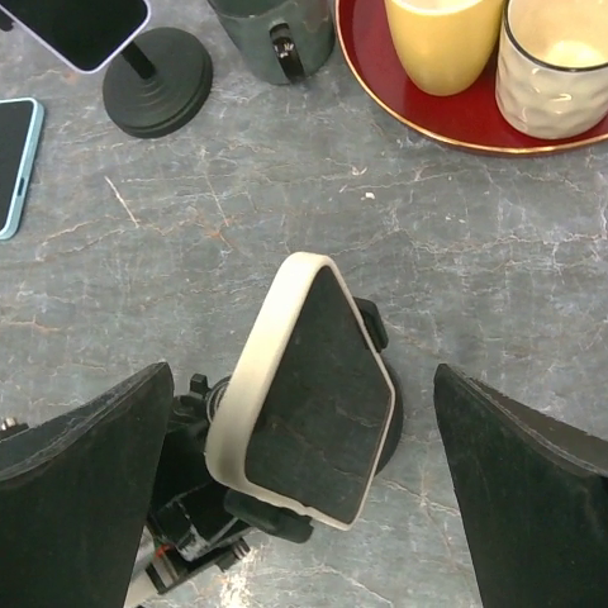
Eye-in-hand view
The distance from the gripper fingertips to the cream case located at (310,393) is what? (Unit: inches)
0.7 inches
